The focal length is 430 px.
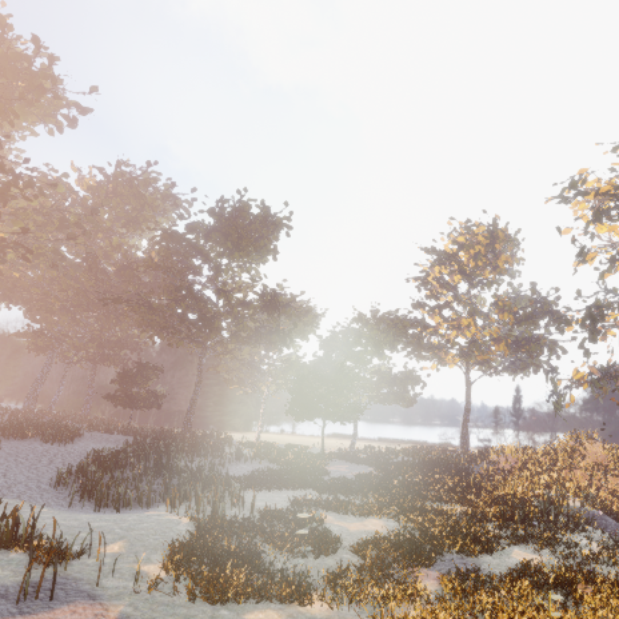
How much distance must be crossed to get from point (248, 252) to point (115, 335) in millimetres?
29283

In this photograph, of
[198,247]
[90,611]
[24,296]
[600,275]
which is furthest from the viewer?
[24,296]

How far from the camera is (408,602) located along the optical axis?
10.9m

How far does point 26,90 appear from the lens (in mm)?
39812

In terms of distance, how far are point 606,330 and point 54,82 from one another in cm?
5095

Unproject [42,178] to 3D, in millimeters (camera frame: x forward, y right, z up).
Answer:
(55602, -32694, 16125)

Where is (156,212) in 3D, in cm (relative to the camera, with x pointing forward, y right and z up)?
(5788, -1975, 1260)

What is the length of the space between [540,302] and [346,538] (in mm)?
49062

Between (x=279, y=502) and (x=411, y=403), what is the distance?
3864cm

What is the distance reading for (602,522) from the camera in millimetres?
23706

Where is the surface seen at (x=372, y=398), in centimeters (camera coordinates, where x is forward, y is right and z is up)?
(5347, 822, -1131)

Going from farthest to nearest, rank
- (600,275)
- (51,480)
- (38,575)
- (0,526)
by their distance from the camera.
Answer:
(600,275) → (51,480) → (0,526) → (38,575)

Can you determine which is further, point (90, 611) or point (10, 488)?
point (10, 488)

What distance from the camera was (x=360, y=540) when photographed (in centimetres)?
1563

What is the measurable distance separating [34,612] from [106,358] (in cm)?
5366

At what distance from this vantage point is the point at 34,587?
413 inches

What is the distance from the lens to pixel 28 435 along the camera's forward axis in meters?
39.1

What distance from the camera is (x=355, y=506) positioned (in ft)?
64.5

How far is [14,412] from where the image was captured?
2051 inches

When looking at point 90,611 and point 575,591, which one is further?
point 575,591

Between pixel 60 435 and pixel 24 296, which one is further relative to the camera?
pixel 24 296

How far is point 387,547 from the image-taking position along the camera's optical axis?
14.7m

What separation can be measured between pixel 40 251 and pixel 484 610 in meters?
44.9
